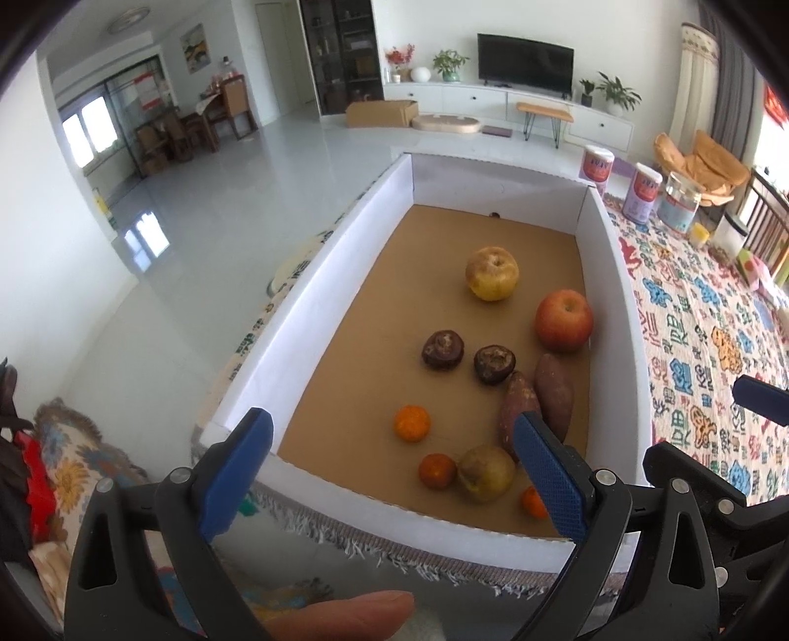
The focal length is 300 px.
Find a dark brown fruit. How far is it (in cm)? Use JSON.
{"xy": [442, 352], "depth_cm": 29.4}
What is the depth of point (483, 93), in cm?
201.8
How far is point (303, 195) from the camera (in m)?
1.76
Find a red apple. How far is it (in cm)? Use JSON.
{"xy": [562, 321], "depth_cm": 27.4}
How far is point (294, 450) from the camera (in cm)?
26.6
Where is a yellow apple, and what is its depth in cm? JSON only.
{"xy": [491, 270], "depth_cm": 31.9}
